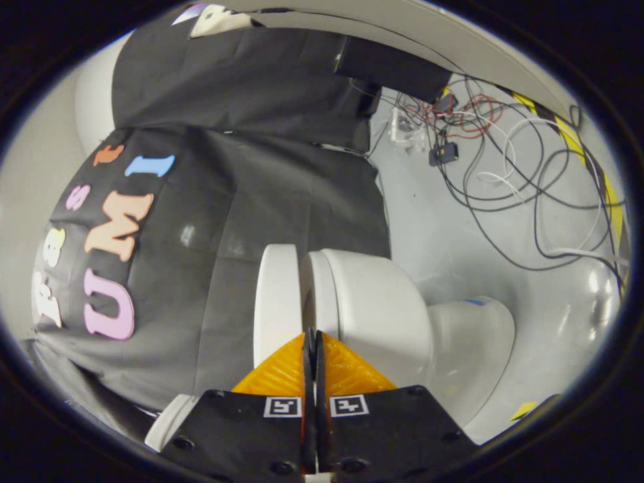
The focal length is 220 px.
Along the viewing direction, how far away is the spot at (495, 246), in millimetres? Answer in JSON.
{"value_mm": 320}
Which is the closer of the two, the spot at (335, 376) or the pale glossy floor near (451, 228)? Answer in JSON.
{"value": "spot at (335, 376)"}
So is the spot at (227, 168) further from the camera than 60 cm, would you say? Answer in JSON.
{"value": true}
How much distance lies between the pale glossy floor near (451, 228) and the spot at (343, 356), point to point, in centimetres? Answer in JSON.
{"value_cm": 51.9}
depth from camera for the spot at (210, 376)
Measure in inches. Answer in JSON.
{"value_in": 20.7}
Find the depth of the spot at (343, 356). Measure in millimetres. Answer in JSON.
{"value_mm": 105}
